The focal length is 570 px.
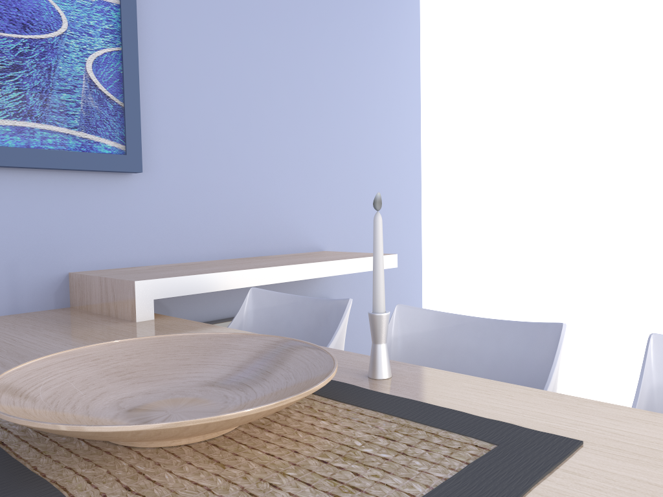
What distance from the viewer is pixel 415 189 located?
353 cm

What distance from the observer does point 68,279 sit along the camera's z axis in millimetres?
2003

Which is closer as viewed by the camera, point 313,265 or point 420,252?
point 313,265

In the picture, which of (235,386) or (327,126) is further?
(327,126)

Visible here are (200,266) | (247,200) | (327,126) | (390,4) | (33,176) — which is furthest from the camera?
(390,4)

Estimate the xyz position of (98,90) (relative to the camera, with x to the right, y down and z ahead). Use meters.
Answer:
(-0.81, -0.55, 1.99)

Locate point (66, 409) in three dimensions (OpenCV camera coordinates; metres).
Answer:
(-0.38, 0.23, 0.82)

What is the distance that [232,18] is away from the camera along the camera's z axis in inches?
97.7

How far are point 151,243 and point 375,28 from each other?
182cm

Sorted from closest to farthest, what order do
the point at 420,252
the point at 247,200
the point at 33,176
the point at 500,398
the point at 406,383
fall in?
the point at 500,398, the point at 406,383, the point at 33,176, the point at 247,200, the point at 420,252

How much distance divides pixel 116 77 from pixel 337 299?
3.76 feet

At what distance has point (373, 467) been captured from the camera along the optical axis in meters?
0.69

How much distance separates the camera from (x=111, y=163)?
2.03 metres

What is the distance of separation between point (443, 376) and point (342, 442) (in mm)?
368

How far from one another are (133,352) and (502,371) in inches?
31.8

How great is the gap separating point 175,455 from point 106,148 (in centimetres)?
154

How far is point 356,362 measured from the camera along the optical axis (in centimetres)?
120

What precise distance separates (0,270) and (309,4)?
1866 millimetres

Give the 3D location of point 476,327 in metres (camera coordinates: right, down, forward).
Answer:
(0.35, 0.19, 1.39)

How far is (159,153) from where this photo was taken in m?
2.25

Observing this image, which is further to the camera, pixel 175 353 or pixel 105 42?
pixel 105 42

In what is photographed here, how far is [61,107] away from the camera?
1.90 meters

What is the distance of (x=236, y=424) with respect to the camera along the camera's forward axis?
2.29ft
